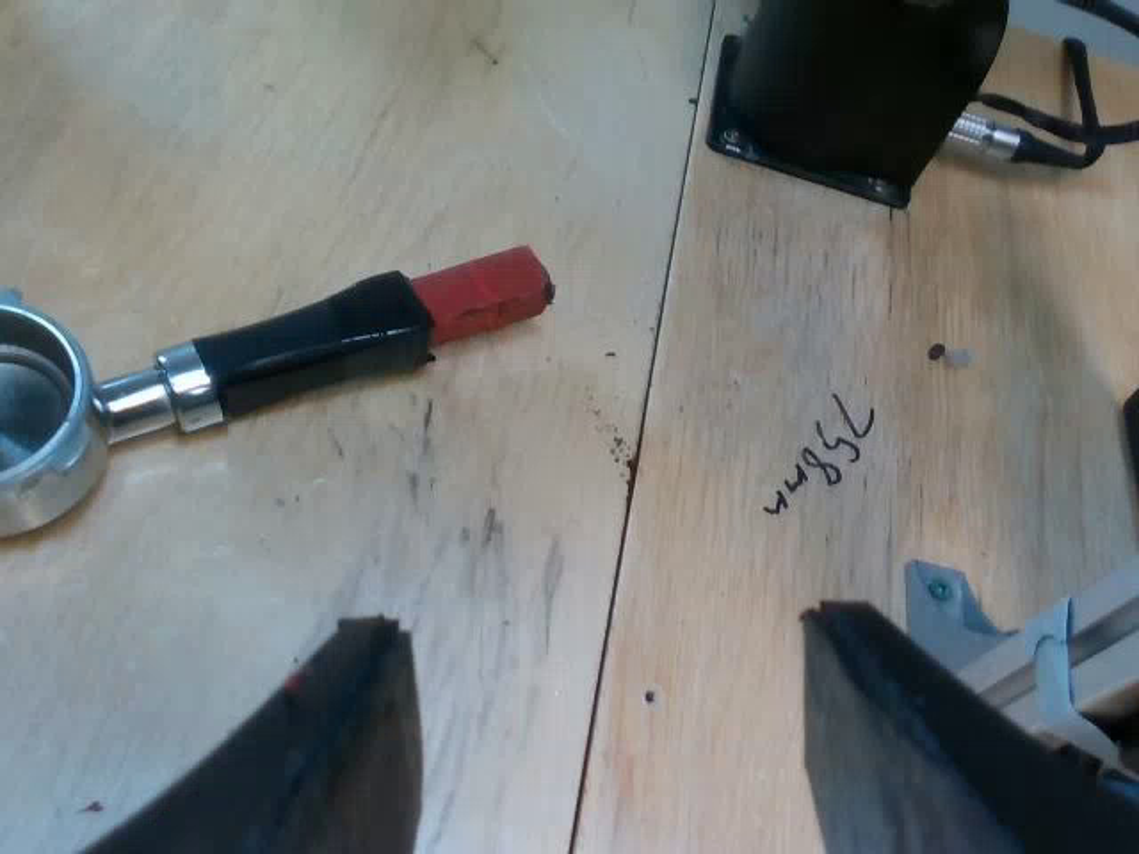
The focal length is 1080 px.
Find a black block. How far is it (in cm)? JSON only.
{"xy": [855, 89], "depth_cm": 44.2}
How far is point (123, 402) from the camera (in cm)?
31.5
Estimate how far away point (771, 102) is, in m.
0.46
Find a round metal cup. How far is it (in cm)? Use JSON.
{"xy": [40, 436], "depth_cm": 30.6}
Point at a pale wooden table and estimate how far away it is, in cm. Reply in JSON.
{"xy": [356, 161], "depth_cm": 41.7}
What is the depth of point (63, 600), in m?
0.30
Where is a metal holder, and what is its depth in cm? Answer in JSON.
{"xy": [267, 353], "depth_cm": 33.1}
